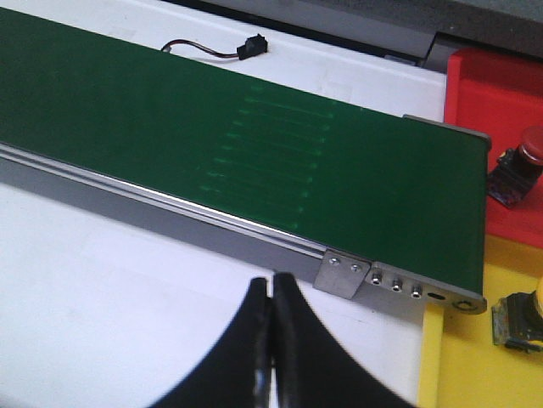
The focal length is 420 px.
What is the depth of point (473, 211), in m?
0.32
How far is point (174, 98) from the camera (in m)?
0.37
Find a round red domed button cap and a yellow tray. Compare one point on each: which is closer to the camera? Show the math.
Round red domed button cap: pixel (532, 135), depth ≈ 36.2 cm
Yellow tray: pixel (467, 371), depth ≈ 32.2 cm
Comparison: 32.2 < 36.2
Closer: yellow tray
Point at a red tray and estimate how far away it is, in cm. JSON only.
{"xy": [495, 89], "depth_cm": 50.3}
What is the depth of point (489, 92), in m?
0.50
